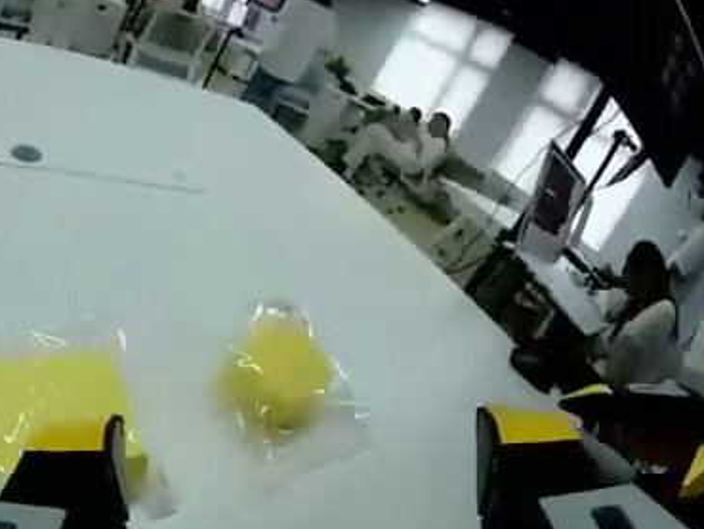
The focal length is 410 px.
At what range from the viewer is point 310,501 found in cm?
24.0

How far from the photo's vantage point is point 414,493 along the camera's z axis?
0.29 meters

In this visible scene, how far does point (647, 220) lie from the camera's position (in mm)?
3548

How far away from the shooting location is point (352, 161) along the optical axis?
394.4 cm

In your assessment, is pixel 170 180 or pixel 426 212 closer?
pixel 170 180

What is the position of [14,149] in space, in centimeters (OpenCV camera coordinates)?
(-37.9, -12.3, 32.4)

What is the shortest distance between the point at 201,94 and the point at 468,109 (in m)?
4.53

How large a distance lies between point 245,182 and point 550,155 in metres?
0.62

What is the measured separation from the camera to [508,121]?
14.786ft

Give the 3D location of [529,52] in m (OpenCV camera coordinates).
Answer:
(2.342, -2.588, 4.264)

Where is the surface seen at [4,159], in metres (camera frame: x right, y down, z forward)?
(-0.370, -0.106, 0.303)

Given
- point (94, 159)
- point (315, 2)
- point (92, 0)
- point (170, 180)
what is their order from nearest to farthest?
1. point (94, 159)
2. point (170, 180)
3. point (92, 0)
4. point (315, 2)

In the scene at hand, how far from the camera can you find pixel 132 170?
1.464 ft

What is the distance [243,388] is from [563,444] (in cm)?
23.1

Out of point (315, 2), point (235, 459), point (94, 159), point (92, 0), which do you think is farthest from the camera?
point (315, 2)

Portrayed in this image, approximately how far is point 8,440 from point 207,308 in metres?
0.23

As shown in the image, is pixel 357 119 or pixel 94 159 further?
pixel 357 119

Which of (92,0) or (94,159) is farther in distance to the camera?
(92,0)

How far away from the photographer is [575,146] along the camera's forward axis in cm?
86.1

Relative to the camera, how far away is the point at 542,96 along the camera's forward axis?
4256 millimetres

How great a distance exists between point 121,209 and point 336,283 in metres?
0.28

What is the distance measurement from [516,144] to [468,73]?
3.835 feet

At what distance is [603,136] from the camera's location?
385.5 centimetres
